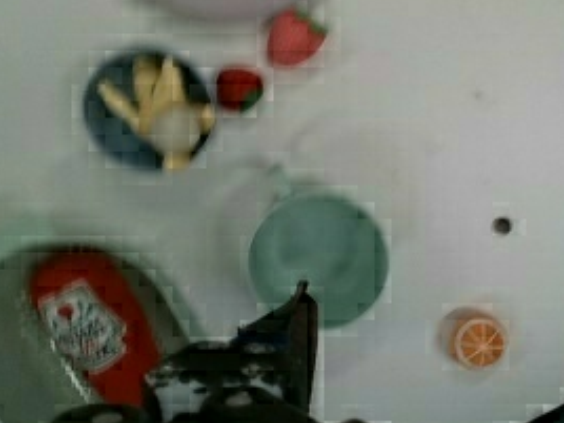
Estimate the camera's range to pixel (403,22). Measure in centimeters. 54.9 centimeters
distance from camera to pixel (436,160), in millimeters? 556 millimeters
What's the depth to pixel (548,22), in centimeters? 53.8 centimeters
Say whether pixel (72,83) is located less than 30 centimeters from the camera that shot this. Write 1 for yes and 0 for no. 0
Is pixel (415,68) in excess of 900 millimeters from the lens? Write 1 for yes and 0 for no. 0
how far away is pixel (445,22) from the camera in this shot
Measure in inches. 21.5 inches
